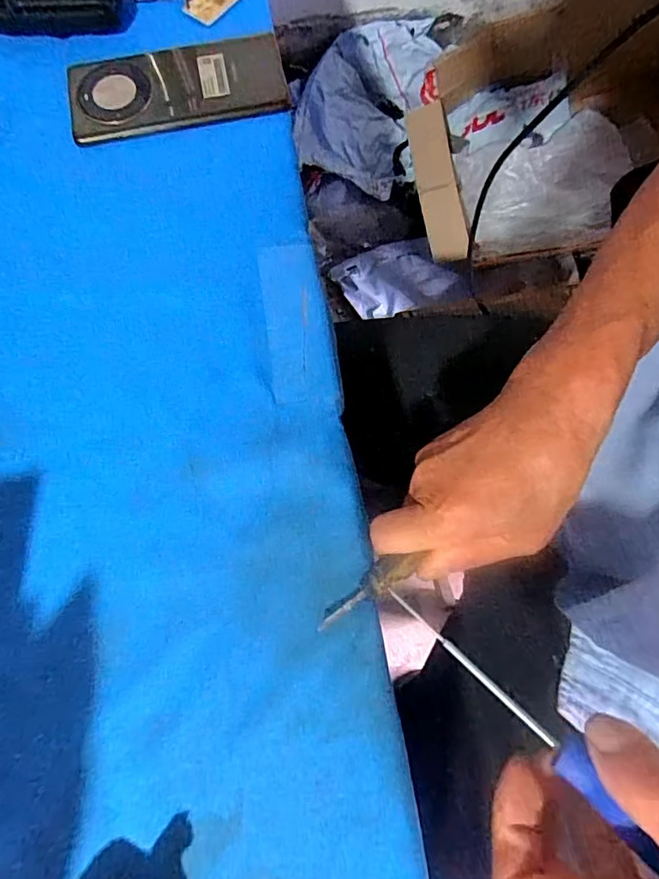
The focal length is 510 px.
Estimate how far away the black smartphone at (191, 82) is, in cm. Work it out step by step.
Opposite edges: (68, 105), (283, 69)
True size across the view ~ 16.8 cm
Size in the image = sqrt((283 - 68)**2 + (105 - 69)**2) = 218 px
Depth = focal length * true size / size in the image = 510 * 16.8 / 218 = 39.3 cm
